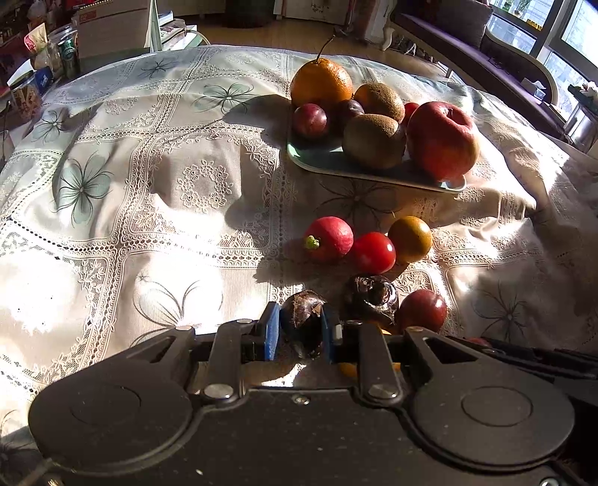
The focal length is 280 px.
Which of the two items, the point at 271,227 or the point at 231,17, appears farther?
the point at 231,17

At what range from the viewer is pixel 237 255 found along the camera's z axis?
208 mm

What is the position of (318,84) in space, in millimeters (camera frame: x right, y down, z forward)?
(17, -160, 248)

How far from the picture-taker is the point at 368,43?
1848 mm

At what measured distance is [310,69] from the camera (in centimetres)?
24.4

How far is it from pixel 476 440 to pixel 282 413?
0.04 metres

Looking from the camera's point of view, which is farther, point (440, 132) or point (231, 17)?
point (231, 17)

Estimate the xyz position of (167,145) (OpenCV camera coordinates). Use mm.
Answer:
(-121, -88, 220)

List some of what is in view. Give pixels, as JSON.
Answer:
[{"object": "dark water chestnut", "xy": [302, 320]}]

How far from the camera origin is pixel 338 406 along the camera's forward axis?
56mm

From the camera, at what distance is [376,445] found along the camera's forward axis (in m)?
0.04

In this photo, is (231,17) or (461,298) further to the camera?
(231,17)

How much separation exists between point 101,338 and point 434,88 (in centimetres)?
73.5

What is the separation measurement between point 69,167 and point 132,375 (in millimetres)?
268

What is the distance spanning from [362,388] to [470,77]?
5.152ft

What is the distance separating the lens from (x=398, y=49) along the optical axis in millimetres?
1868

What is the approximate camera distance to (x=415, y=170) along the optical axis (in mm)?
250

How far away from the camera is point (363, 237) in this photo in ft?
0.69
